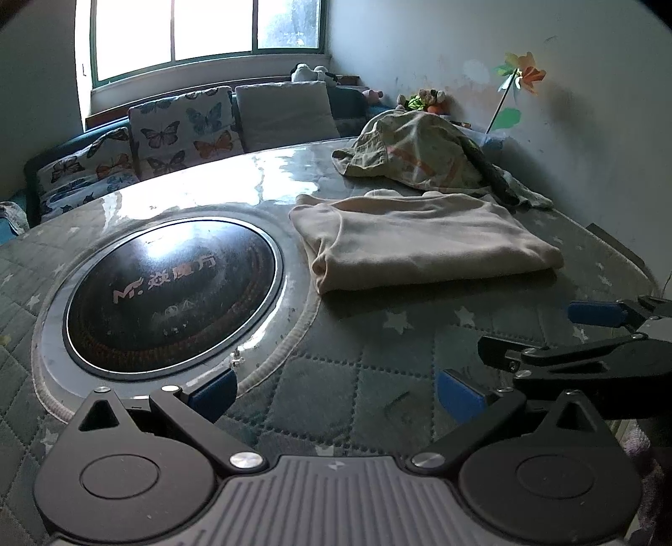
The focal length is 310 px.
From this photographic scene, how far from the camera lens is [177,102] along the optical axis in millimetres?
1294

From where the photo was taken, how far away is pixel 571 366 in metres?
0.108

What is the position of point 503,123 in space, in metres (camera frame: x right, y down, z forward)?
(0.817, -0.852, 1.221)

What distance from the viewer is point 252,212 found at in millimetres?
370

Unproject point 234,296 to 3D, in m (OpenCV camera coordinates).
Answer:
(-0.089, 0.001, 0.256)

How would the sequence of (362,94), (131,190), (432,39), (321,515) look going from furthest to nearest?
(362,94) > (432,39) > (131,190) > (321,515)

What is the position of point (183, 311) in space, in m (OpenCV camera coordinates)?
(-0.131, 0.014, 0.240)

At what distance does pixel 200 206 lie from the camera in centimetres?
38.7

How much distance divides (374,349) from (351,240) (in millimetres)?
101

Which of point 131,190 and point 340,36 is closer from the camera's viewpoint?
point 131,190

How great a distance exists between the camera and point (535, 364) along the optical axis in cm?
12.4

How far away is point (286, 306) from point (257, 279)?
1.85 inches

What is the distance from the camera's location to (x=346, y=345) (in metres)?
0.219

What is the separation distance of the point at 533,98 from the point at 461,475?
1.766 metres

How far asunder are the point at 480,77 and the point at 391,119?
57.99 inches

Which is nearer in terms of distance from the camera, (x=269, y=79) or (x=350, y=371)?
(x=350, y=371)

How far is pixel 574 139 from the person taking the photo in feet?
3.432

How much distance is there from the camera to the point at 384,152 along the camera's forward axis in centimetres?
46.7

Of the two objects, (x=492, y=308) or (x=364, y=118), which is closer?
(x=492, y=308)

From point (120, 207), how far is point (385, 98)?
88.23 inches

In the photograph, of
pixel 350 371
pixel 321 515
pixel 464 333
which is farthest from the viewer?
pixel 464 333

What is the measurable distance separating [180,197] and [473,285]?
414mm

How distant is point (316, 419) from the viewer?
0.175 metres
